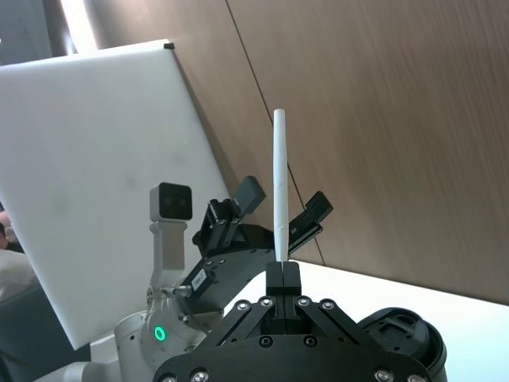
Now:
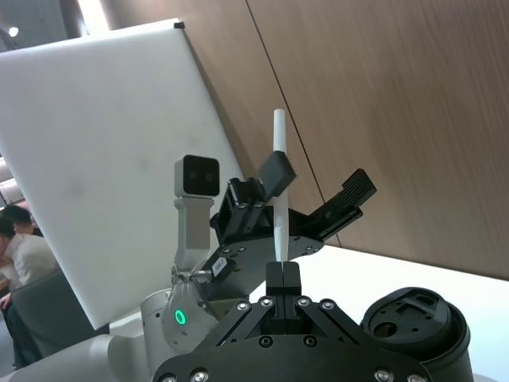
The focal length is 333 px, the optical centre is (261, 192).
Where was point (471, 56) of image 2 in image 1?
[445, 92]
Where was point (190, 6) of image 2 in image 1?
[180, 27]
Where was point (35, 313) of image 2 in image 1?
[7, 332]
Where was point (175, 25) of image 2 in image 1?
[165, 46]
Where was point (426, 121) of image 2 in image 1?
[405, 147]
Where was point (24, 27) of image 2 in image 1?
[5, 37]
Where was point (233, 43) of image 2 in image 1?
[221, 65]
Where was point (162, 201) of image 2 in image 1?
[147, 218]
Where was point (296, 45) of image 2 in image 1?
[283, 72]
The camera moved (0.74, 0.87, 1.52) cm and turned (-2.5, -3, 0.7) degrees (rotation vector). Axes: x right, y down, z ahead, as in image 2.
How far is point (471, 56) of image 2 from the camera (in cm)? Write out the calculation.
Match in image 1: (445, 92)
Lens distortion: small
Corrected for the turn = (445, 92) rotated by (2.5, 3, -0.7) degrees = (470, 70)
Shift in y = 70 − 56 = 14 px
Pixels from centre = 70 − 192 = -122 px
Depth = (focal length × move down − pixels from centre × move ahead) / shift = (333 × 0.87 − (-122) × 1.52) / 14 = (289.71 − (-185.44)) / 14 = 475.15 / 14 = 33.9 cm
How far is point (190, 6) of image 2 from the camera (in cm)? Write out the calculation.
Match in image 1: (180, 27)
Lens distortion: small
Corrected for the turn = (180, 27) rotated by (2.5, 3, -0.7) degrees = (195, 11)
Shift in x = 195 − 190 = 5 px, too small to triangulate
Depth ≈ 81.3 cm
